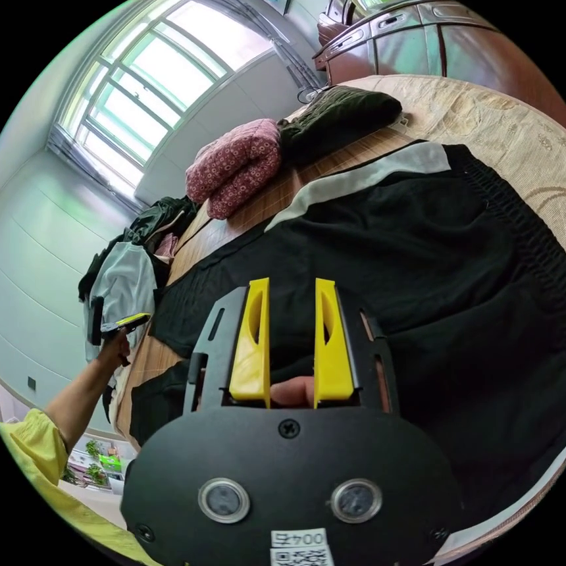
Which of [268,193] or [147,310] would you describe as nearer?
[268,193]

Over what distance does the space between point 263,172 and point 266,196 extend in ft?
0.23

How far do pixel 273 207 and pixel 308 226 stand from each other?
0.638 feet

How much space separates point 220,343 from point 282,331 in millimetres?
148

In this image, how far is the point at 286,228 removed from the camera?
1.121 feet

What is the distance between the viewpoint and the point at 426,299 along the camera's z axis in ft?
0.44

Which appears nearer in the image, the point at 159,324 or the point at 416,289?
the point at 416,289

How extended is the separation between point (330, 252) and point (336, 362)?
0.20 metres

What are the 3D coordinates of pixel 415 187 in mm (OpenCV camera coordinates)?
(172, -128, 184)

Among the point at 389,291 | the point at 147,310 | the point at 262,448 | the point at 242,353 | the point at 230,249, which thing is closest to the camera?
the point at 262,448

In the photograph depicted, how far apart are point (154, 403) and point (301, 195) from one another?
0.62 metres

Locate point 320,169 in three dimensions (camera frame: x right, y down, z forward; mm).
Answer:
(92, -288, 411)

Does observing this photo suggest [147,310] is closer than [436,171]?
No

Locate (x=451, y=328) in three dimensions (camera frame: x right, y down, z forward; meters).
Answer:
(0.127, 0.034, 0.100)

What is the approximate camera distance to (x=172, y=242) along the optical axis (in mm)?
919

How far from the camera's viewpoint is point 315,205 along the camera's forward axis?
30.1 centimetres

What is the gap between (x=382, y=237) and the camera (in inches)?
7.92

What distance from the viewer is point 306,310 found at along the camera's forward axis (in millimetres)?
218

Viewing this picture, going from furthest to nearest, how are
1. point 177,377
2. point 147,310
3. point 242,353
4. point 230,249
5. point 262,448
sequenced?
point 147,310
point 230,249
point 177,377
point 242,353
point 262,448

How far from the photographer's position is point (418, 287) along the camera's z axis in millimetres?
146

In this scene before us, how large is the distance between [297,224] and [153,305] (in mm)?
747

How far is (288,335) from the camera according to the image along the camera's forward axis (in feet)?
0.68

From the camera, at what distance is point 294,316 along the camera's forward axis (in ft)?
0.73
